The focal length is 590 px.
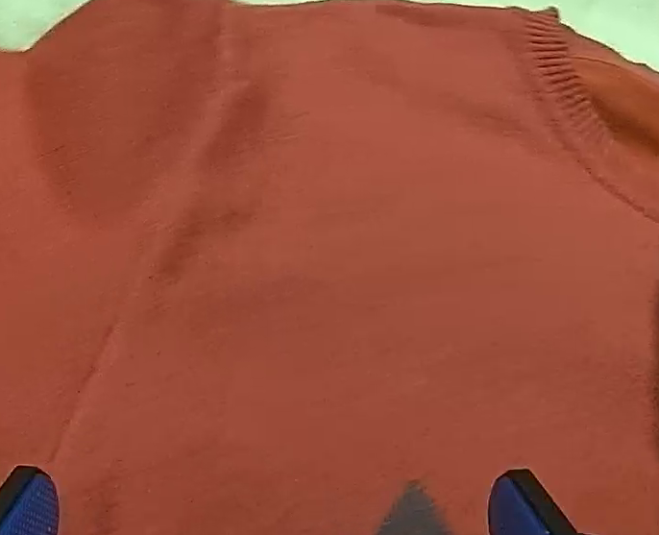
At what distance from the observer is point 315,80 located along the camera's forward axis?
241mm

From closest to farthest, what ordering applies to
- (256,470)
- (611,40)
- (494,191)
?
1. (256,470)
2. (494,191)
3. (611,40)

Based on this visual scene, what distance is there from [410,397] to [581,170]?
150 mm

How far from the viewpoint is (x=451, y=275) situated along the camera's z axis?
21.1 cm

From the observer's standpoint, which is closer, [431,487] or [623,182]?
[431,487]

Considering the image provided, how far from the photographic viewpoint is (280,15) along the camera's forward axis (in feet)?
0.827

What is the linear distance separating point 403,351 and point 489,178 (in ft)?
0.305

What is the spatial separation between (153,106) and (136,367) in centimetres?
9.6

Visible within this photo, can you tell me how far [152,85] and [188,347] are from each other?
0.100 meters

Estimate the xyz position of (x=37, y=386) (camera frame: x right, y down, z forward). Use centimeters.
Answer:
(-8.5, 3.4, 15.7)

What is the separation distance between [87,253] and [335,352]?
0.087 metres

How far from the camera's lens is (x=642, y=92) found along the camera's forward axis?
280 mm

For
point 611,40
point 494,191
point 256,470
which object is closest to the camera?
point 256,470

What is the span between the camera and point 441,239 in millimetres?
218

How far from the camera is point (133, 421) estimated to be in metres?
0.159

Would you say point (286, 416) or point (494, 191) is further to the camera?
point (494, 191)

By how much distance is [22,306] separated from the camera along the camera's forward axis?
0.168m

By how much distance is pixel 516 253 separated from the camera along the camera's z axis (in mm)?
224

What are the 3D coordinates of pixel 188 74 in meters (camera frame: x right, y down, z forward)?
(-0.051, -0.073, 0.210)

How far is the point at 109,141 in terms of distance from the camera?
20.0 centimetres

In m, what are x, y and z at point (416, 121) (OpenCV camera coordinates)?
(0.038, -0.063, 0.248)

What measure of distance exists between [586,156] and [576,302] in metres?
0.084

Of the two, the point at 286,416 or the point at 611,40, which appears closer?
the point at 286,416
